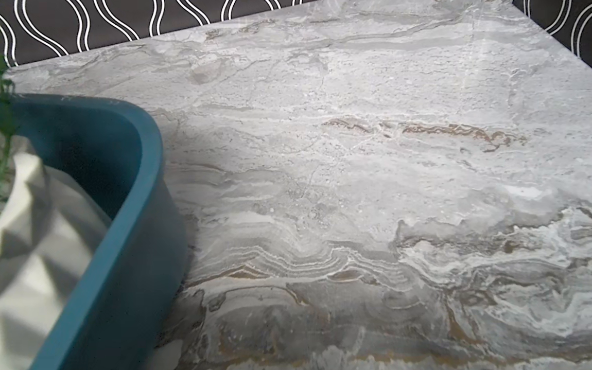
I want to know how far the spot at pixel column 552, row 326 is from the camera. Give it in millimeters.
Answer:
The spot at pixel column 552, row 326 sits about 137 mm away.
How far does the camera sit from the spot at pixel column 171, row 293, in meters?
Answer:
0.159 m.
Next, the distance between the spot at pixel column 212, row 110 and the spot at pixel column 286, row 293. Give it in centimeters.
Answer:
I'd say 15.5 cm.
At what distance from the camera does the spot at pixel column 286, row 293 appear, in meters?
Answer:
It's 0.164 m away.
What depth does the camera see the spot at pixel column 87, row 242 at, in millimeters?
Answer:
Estimated at 132 mm.
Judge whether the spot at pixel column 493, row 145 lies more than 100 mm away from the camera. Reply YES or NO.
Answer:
YES.
